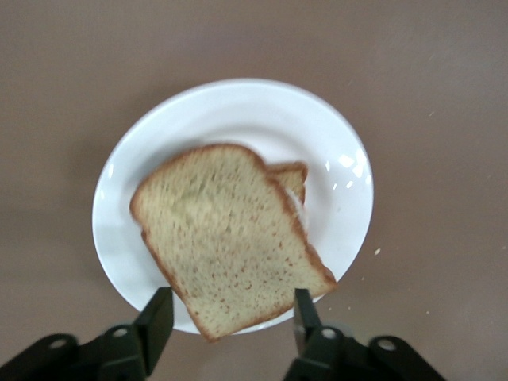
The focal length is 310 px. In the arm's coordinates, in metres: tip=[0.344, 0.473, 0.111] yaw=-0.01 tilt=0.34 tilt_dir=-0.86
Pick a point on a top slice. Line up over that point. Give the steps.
Top slice: pixel (231, 246)
Spot straight below the gripper: (220, 245)
Gap right in the picture ≈ 0.008 m
Gap up in the picture ≈ -0.001 m
Picture right, in the arm's axes = (cos(yaw), sin(yaw)) = (cos(-0.01), sin(-0.01)) = (1.000, -0.010)
Picture up, in the arm's axes = (-sin(yaw), cos(yaw)) = (0.010, 1.000)
Move = gap right × picture right + gap up × picture up = 0.008 × (1.000, -0.010) + (-0.001) × (0.010, 1.000) = (0.008, -0.001) m
Goal = tip + move = (0.344, 0.473) + (0.008, -0.001) = (0.352, 0.472) m
Distance to move = √(0.008² + (-0.001)²) = 0.008 m
Already lined up (within 0.02 m)? 0.008 < 0.02, so yes
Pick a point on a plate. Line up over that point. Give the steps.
Plate: pixel (239, 112)
Spot straight below the gripper: (220, 245)
Gap right in the picture ≈ 0.023 m
Gap up in the picture ≈ 0.089 m
Picture right, in the arm's axes = (cos(yaw), sin(yaw)) = (cos(-0.01), sin(-0.01)) = (1.000, -0.010)
Picture up, in the arm's axes = (-sin(yaw), cos(yaw)) = (0.010, 1.000)
Move = gap right × picture right + gap up × picture up = 0.023 × (1.000, -0.010) + 0.089 × (0.010, 1.000) = (0.024, 0.089) m
Goal = tip + move = (0.344, 0.473) + (0.024, 0.089) = (0.368, 0.562) m
Distance to move = √(0.024² + 0.089²) = 0.092 m
Already lined up (within 0.02 m)? 0.092 ≥ 0.02, so no
